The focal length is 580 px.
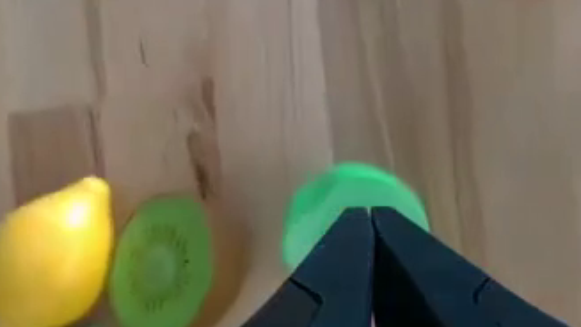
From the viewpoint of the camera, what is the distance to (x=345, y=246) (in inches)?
3.34

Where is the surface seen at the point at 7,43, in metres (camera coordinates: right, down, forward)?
(-0.114, -0.049, 0.234)

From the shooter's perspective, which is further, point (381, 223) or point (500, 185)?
point (500, 185)

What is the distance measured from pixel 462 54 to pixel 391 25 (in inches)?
1.11

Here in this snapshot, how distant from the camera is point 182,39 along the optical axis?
8.78 inches

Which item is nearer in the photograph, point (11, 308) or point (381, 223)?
point (381, 223)

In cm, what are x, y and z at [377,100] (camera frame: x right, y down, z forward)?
(3.3, -2.4, 21.2)

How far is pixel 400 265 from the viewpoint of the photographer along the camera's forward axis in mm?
79

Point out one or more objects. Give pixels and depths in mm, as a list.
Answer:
- lemon [48,258]: 194 mm

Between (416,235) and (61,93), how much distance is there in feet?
0.601

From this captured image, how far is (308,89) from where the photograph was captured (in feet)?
0.707

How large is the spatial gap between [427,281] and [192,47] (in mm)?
170

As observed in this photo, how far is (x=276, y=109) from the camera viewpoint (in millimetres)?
217

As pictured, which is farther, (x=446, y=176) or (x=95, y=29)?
(x=95, y=29)

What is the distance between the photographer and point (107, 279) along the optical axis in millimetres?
206

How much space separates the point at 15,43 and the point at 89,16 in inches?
1.30

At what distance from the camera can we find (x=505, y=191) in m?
0.205

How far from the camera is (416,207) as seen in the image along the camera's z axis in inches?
7.34
